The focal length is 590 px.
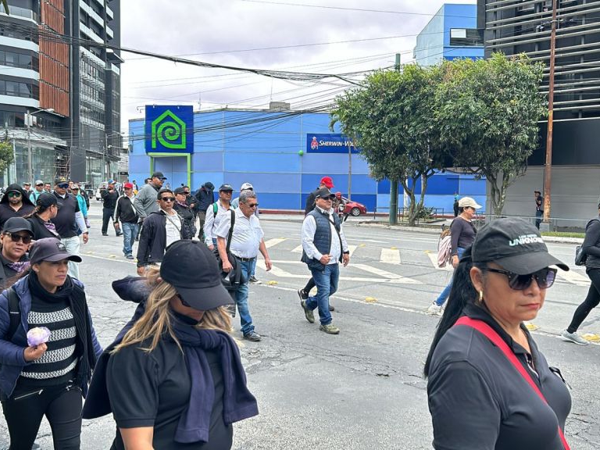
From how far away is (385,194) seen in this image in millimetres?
42779

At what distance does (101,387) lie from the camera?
2366 millimetres

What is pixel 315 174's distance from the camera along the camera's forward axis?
43.5 m

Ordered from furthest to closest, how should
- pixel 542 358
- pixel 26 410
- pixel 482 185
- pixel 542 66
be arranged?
pixel 482 185
pixel 542 66
pixel 26 410
pixel 542 358

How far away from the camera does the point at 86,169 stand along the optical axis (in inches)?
3094

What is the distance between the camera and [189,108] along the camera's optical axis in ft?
123

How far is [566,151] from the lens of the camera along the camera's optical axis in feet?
86.4

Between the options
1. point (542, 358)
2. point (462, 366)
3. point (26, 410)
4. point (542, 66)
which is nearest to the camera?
point (462, 366)

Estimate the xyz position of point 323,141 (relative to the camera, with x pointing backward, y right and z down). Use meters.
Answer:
(-43.05, 1.70, -6.18)

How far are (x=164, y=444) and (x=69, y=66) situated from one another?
81172 mm

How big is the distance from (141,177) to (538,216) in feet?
105

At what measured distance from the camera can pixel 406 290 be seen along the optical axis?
416 inches

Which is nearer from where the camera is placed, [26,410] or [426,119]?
[26,410]

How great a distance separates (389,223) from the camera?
3049 centimetres

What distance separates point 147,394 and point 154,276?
1.56ft

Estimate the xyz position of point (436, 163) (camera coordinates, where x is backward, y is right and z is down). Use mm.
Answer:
(-28558, 6663, -2995)

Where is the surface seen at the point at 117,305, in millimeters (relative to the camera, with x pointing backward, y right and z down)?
(-8875, -2760, 1224)

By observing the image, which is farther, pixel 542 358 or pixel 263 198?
pixel 263 198

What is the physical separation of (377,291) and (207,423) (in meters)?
8.52

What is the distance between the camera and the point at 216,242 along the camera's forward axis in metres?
7.63

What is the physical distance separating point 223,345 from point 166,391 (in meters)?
0.29

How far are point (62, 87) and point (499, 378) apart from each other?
78.8 m

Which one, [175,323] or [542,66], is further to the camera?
[542,66]
